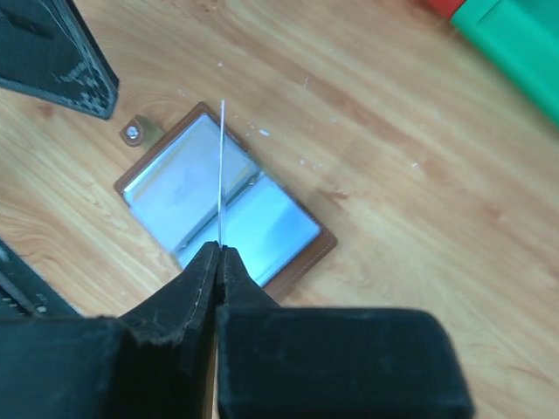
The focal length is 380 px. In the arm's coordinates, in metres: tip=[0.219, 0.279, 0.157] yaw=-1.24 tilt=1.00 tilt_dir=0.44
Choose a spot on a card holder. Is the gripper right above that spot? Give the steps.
Card holder: pixel (280, 237)
Spot straight below the gripper: (258, 252)
Error right in the picture ~ 0.016 m
Error up in the picture ~ 0.010 m
Picture right, in the arm's axes = (cos(yaw), sin(yaw)) = (cos(-1.24), sin(-1.24)) = (0.325, -0.946)
Picture up, in the arm's axes = (-sin(yaw), cos(yaw)) = (0.946, 0.325)
Move = error right * picture right + error up * picture up = 0.016 * (0.325, -0.946) + 0.010 * (0.946, 0.325) = (0.015, -0.012) m
New position = tip + move = (0.219, 0.279) + (0.015, -0.012) = (0.234, 0.267) m
Distance to move = sqrt(0.015**2 + (-0.012)**2) = 0.019 m
Lined up (within 0.02 m)? 0.019 < 0.02, so yes
